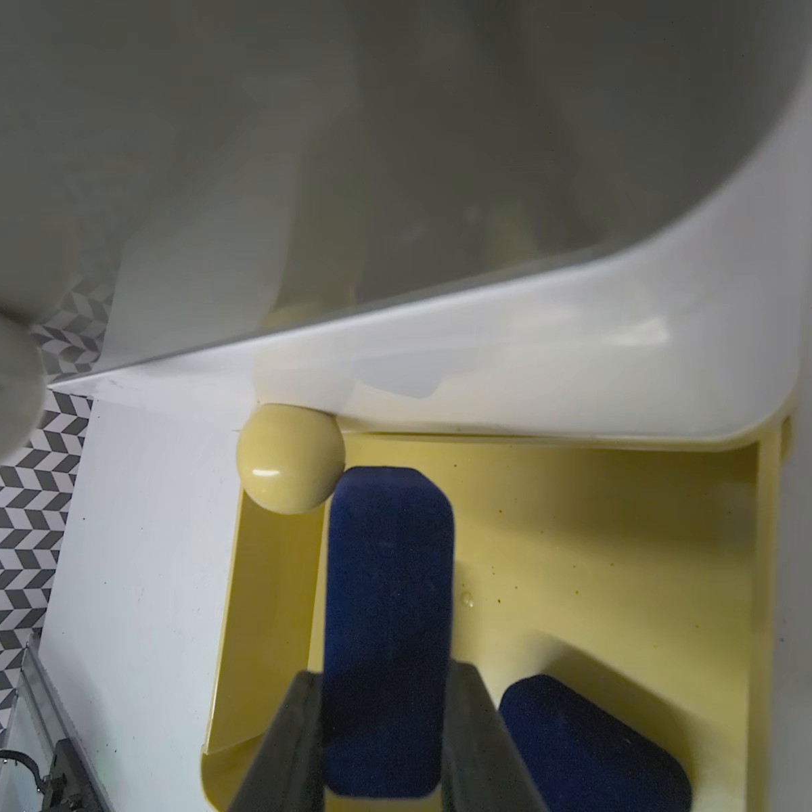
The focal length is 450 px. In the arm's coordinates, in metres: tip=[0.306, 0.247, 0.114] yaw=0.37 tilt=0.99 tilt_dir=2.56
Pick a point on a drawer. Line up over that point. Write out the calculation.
Drawer: at (587, 535)
Spot straight below the gripper: (538, 636)
Gap right in the picture ≈ 0.021 m
Gap up in the picture ≈ 0.033 m
Picture right, in the arm's axes = (cos(yaw), sin(yaw)) = (cos(0.37), sin(0.37)) = (0.932, 0.362)
Picture up, in the arm's axes = (-sin(yaw), cos(yaw)) = (-0.362, 0.932)
Move = gap right × picture right + gap up × picture up = 0.021 × (0.932, 0.362) + 0.033 × (-0.362, 0.932) = (0.008, 0.038) m
Goal = tip + move = (0.306, 0.247) + (0.008, 0.038) = (0.314, 0.285) m
Distance to move = √(0.008² + 0.038²) = 0.039 m
Already lined up (within 0.02 m)? 0.039 ≥ 0.02, so no
